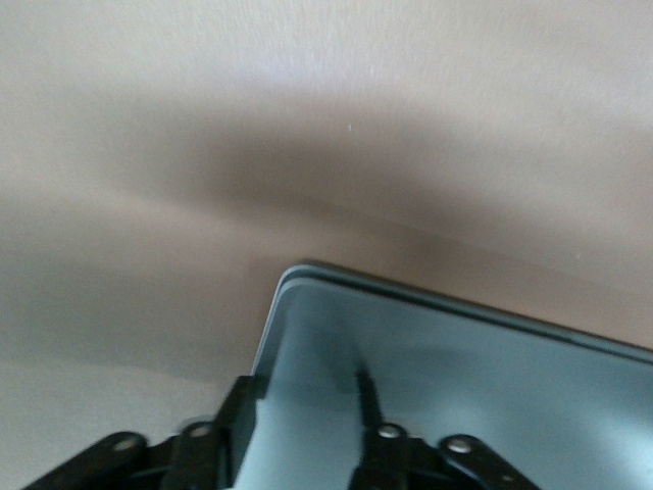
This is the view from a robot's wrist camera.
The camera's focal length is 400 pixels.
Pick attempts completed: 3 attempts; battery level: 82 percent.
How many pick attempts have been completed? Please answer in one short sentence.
3 attempts have been completed.
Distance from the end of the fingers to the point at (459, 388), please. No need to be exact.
Approx. 0.07 m
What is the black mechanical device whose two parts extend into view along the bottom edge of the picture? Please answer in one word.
Gripper
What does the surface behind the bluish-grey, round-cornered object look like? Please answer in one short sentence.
It is a plain, smooth-looking beige surface.
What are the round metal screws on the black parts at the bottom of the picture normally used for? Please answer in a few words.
Fastening parts together
